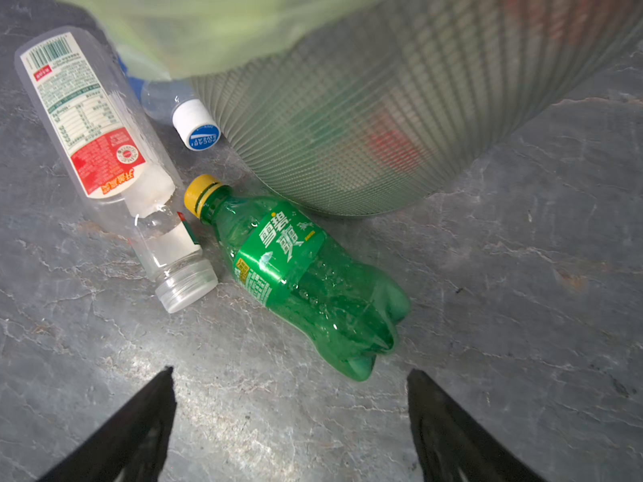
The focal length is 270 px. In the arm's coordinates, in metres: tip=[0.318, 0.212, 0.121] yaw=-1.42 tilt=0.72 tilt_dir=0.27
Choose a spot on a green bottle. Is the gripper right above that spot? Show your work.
Green bottle: at (301, 271)
Spot straight below the gripper: (310, 346)
Error right in the picture ~ -0.003 m
Error up in the picture ~ 0.045 m
Picture right, in the arm's axes = (cos(yaw), sin(yaw)) = (cos(-1.42), sin(-1.42)) = (0.150, -0.989)
Picture up, in the arm's axes = (-sin(yaw), cos(yaw)) = (0.989, 0.150)
Move = error right * picture right + error up * picture up = -0.003 * (0.150, -0.989) + 0.045 * (0.989, 0.150) = (0.044, 0.010) m
Goal = tip + move = (0.318, 0.212) + (0.044, 0.010) = (0.362, 0.222) m
Length of the move = sqrt(0.044**2 + 0.010**2) = 0.045 m
Lined up (within 0.02 m)? 0.045 >= 0.02, so no
